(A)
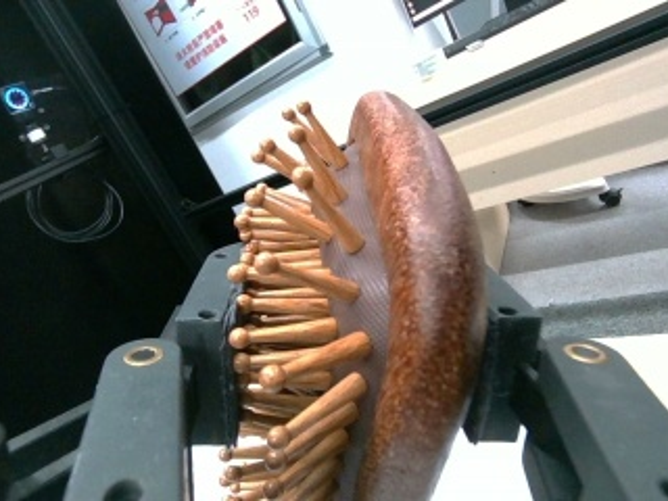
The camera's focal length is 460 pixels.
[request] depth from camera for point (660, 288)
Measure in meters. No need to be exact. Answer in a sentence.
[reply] The distance between the camera and point (660, 288) comes out to 1.2 m.
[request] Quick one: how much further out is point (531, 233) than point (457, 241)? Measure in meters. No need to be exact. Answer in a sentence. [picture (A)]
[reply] From the viewpoint, point (531, 233) is farther than point (457, 241) by approximately 1.7 m.
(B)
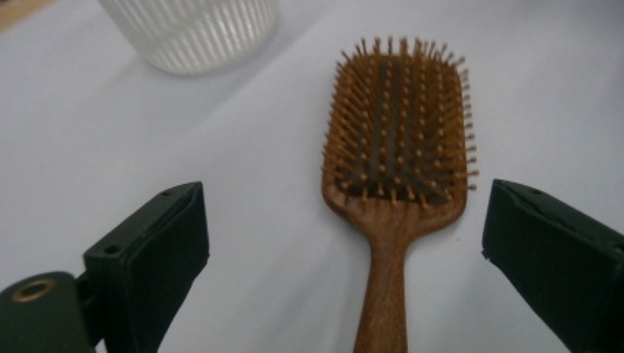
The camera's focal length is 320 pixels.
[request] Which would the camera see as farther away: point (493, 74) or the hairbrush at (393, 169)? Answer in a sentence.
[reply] Of point (493, 74) and the hairbrush at (393, 169), the more remote from the camera is point (493, 74).
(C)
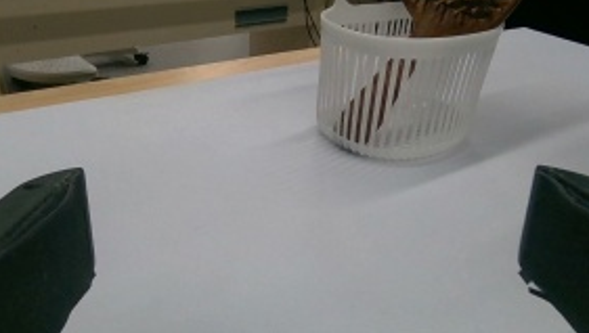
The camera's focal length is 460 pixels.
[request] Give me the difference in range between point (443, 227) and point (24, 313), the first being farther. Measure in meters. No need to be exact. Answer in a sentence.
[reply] The camera's distance to point (443, 227) is greater than its distance to point (24, 313) by 0.2 m.
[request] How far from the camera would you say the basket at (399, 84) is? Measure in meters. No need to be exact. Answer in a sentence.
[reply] Along the camera's viewing axis, the basket at (399, 84) is 0.3 m out.
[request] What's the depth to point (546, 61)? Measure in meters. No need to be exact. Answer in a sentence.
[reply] From the look of it, point (546, 61) is 0.6 m from the camera.
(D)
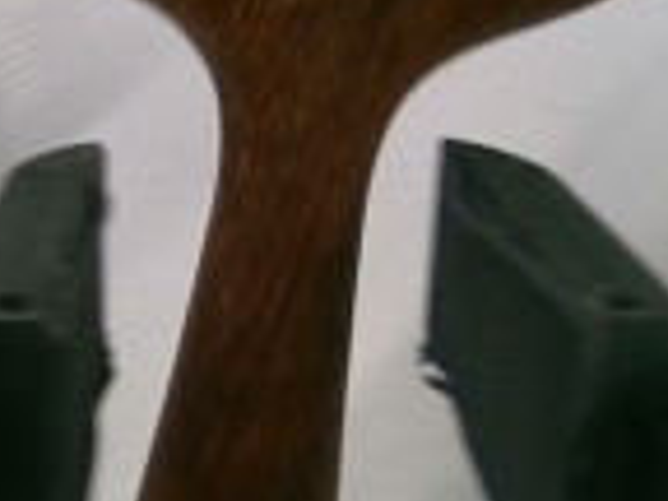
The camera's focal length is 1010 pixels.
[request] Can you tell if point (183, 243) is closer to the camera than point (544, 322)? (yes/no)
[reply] No.
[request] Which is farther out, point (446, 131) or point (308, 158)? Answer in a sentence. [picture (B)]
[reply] From the camera's viewpoint, the farther of point (446, 131) and point (308, 158) is point (308, 158).
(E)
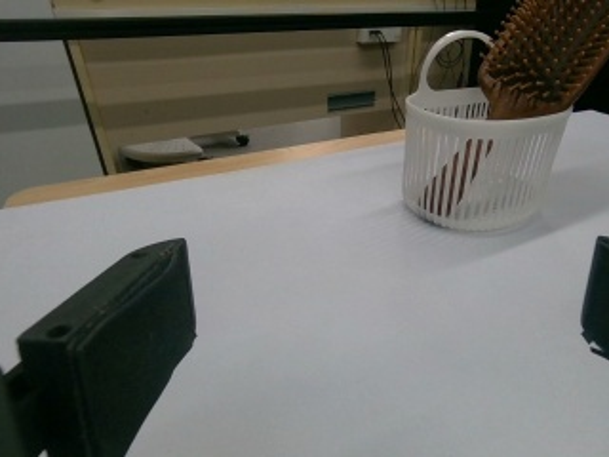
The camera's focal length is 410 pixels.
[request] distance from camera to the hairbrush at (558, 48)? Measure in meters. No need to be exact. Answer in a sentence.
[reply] Relative to the camera, the hairbrush at (558, 48) sits at a depth of 0.3 m.
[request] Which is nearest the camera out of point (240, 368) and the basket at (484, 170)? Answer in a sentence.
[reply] Depth-wise, of point (240, 368) and the basket at (484, 170), the nearer is point (240, 368).
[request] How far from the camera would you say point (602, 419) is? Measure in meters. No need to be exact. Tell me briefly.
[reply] From the lens, point (602, 419) is about 0.2 m away.
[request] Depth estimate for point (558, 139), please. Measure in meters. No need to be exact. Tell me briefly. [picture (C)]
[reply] Point (558, 139) appears at a camera distance of 0.4 m.
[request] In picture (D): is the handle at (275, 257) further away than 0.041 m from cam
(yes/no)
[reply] Yes.
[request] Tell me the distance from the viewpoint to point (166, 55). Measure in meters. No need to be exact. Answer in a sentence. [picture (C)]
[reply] From the look of it, point (166, 55) is 2.1 m from the camera.
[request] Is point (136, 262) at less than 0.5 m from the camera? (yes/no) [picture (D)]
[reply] Yes.
